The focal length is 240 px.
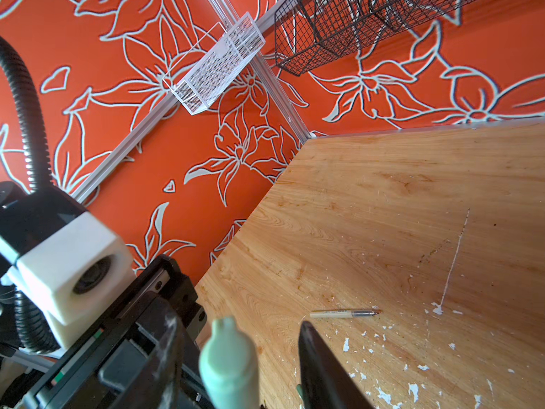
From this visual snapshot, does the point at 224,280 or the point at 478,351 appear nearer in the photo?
the point at 478,351

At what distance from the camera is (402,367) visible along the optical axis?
358 millimetres

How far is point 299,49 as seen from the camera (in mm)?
672

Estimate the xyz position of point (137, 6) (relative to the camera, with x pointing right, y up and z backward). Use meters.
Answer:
(-0.361, 0.496, -0.580)

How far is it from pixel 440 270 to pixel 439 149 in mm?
266

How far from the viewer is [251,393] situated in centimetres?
9.0

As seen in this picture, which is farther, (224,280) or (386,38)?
(224,280)

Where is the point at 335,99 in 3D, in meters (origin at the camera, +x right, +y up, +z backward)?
(0.183, 0.298, -0.749)

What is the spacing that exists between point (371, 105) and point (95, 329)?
0.743m

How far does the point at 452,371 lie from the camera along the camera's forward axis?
0.331m

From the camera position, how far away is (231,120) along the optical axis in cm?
78.7

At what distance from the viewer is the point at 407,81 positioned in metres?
0.586

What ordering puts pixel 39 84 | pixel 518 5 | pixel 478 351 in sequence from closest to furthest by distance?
pixel 478 351
pixel 518 5
pixel 39 84

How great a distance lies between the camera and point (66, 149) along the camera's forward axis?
21.13 inches

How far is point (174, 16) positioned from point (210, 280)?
0.732 metres

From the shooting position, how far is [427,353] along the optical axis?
1.163ft

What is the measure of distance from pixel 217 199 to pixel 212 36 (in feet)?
1.567
